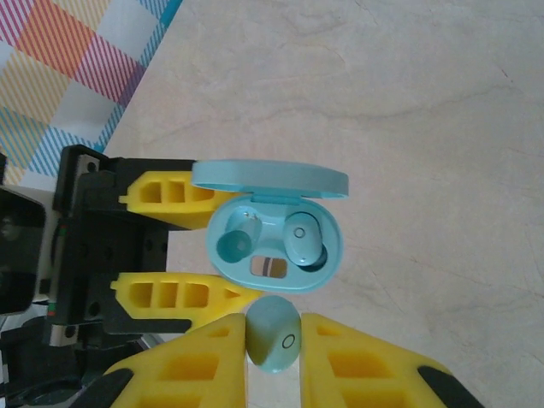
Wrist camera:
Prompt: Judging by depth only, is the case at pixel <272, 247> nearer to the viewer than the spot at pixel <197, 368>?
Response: No.

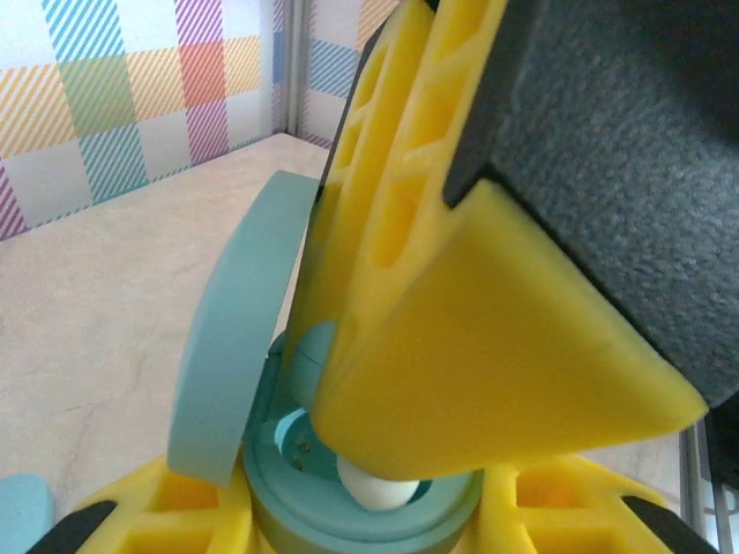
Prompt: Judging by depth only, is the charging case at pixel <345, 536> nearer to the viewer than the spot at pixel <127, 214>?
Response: Yes.

